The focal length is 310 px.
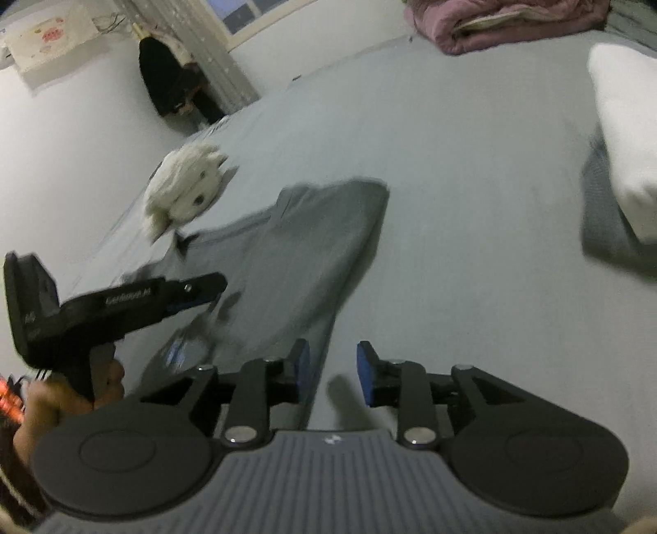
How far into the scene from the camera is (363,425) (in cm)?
14.3

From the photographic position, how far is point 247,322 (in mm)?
237

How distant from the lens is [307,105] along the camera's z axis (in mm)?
665

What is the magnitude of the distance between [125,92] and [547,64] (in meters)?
2.638

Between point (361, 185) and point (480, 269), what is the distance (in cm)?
13.7

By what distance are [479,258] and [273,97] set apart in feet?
3.804

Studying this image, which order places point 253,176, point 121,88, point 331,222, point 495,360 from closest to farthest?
point 495,360
point 331,222
point 253,176
point 121,88

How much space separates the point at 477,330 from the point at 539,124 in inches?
9.15

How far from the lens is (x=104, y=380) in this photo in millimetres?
176

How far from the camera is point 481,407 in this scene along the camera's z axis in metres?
0.064

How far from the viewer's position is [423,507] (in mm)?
37

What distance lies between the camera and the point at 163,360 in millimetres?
268

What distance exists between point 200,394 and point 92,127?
240.9cm

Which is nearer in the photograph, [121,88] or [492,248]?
[492,248]

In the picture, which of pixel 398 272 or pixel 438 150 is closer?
pixel 398 272

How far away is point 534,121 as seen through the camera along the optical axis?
0.231 metres

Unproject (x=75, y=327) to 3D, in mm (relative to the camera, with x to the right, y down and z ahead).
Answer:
(-168, 36, 146)

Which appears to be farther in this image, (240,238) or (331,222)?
(240,238)

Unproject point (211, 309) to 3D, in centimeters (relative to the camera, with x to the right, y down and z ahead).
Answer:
(-11.5, 3.6, 27.7)

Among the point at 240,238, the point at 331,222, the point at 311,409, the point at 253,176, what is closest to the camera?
the point at 311,409

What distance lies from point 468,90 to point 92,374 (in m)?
0.521

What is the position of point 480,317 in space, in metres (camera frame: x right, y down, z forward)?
(0.081, 0.025, 0.151)

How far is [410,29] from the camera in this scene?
1.558 metres
